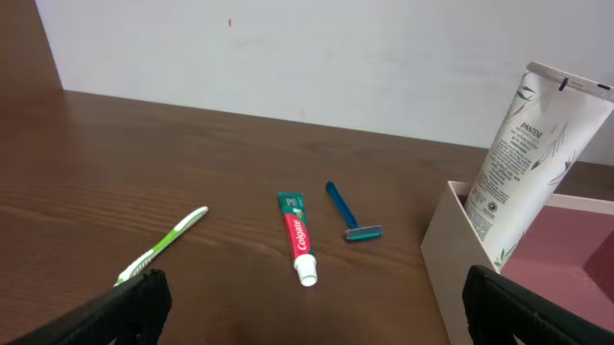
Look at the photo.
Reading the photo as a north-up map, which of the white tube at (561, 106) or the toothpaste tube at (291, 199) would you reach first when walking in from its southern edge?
the toothpaste tube
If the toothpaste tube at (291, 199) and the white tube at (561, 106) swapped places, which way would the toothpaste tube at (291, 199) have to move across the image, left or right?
right
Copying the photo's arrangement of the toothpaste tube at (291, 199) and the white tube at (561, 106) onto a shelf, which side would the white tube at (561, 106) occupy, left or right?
right
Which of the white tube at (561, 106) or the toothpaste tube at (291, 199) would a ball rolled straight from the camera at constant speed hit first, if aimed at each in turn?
the white tube
